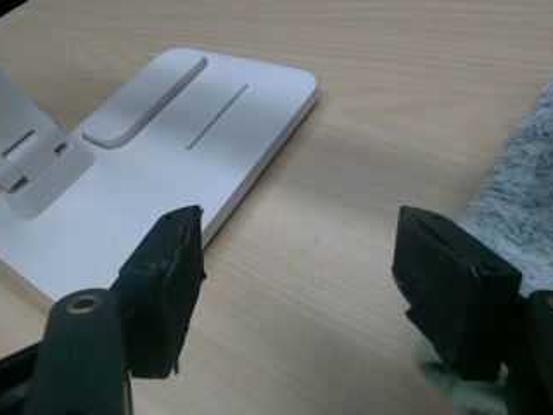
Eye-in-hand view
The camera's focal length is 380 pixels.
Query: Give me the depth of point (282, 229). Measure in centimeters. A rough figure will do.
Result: 16 cm from the camera.
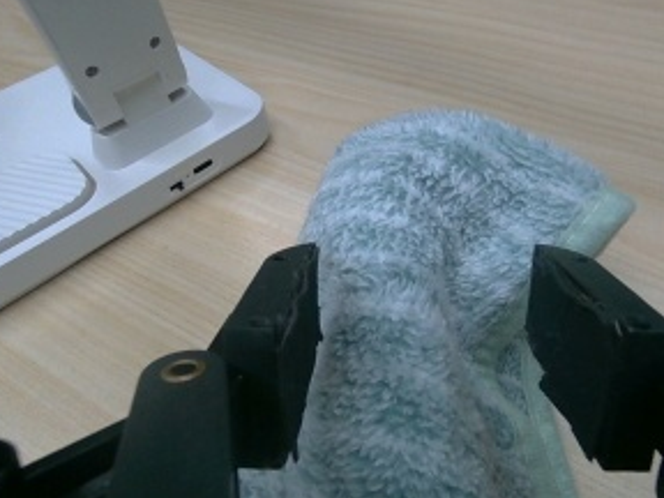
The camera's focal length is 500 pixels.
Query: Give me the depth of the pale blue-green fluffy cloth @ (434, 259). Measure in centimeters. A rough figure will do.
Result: 10 cm from the camera.
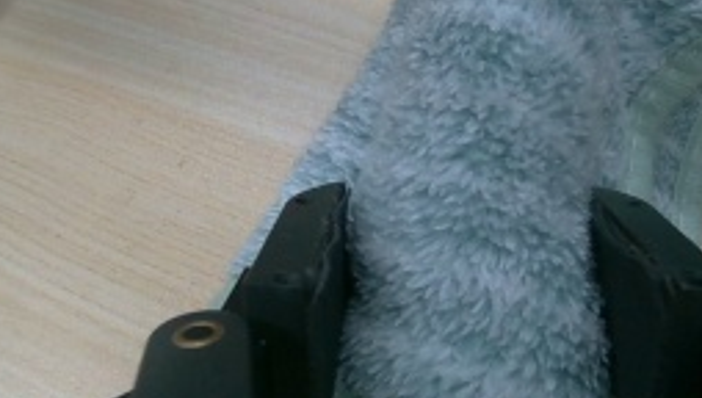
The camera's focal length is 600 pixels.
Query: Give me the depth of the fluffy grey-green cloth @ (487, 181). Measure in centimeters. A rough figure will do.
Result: 8 cm from the camera.
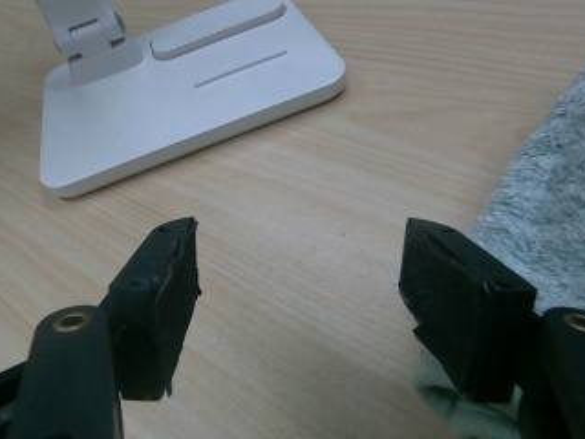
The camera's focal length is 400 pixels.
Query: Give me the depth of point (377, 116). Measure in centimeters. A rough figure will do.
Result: 20 cm from the camera.
